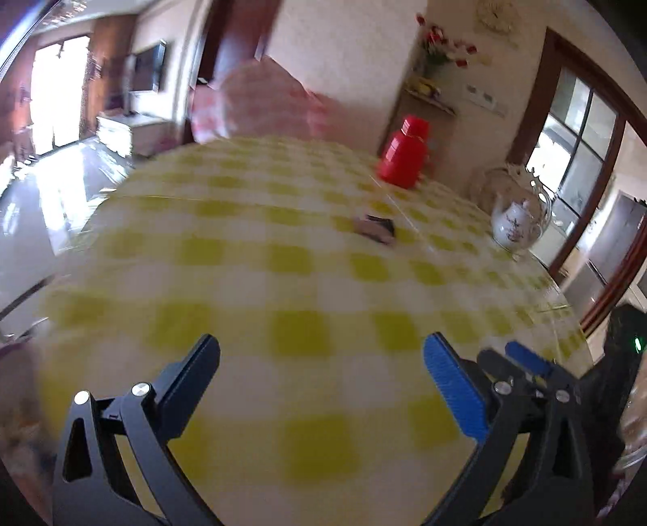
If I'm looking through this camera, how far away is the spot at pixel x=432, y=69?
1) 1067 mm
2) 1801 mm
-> 1)
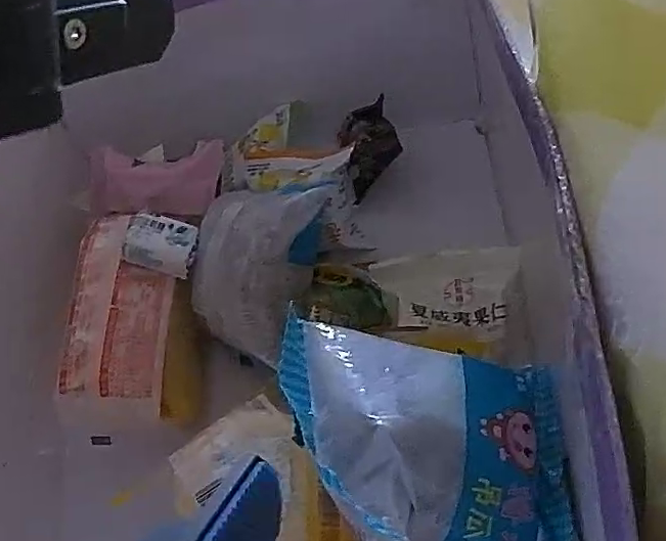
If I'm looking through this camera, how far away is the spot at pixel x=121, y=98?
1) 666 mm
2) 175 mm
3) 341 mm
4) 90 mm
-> 3)
